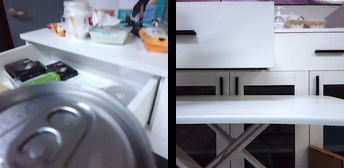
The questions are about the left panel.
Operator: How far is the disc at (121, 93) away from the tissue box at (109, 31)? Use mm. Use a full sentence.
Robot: The distance from the disc at (121, 93) to the tissue box at (109, 31) is 214 millimetres.
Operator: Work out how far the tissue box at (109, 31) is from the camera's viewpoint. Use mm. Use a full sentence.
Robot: Along the camera's viewing axis, the tissue box at (109, 31) is 529 millimetres out.
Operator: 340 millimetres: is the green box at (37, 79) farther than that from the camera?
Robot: Yes.
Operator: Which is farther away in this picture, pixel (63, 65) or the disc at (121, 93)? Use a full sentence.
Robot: Between pixel (63, 65) and the disc at (121, 93), the greater distance from the camera belongs to pixel (63, 65).
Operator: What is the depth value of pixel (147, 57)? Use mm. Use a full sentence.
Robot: From where the picture was taken, pixel (147, 57) is about 440 millimetres away.
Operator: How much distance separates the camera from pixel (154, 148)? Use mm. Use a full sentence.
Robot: The camera is separated from pixel (154, 148) by 501 millimetres.
